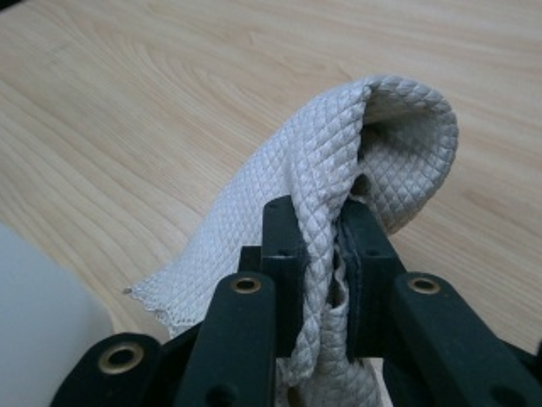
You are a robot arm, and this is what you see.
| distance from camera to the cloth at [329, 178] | 9 cm |
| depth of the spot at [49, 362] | 13 cm |
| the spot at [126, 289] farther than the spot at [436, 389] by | 13 cm |
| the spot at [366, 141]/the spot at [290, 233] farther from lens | the spot at [366, 141] |
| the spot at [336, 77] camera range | 26 cm |
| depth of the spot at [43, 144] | 27 cm |
